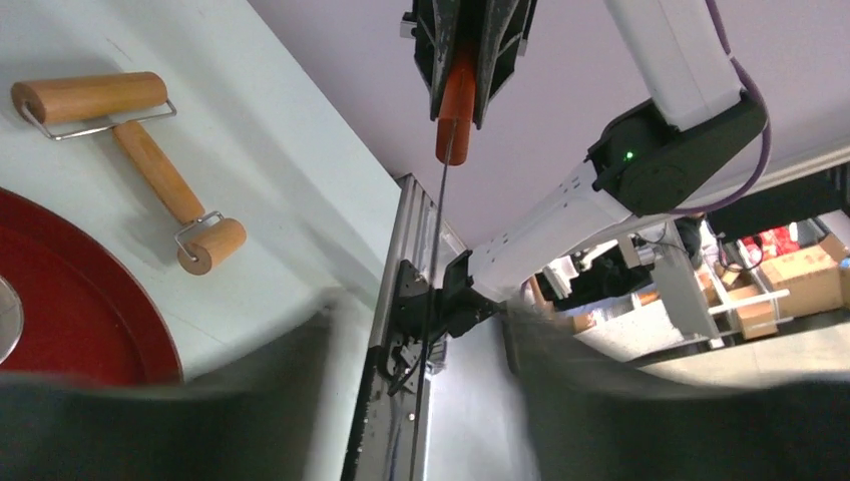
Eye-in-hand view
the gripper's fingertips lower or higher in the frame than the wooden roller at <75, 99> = lower
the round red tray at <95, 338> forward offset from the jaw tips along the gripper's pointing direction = 2.1 inches
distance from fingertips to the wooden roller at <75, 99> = 12.7 inches
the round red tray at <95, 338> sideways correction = 8.8 inches to the left
